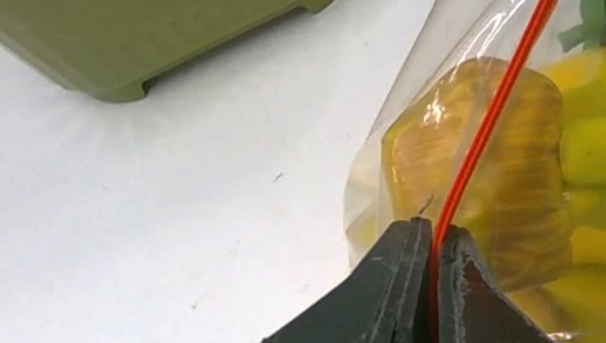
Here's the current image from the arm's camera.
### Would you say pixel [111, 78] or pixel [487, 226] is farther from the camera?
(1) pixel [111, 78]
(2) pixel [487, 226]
1

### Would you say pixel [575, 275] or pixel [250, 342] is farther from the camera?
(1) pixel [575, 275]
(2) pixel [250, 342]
2

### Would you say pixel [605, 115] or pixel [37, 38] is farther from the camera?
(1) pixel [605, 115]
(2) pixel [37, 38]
2

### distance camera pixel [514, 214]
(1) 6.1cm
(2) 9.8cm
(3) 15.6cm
3

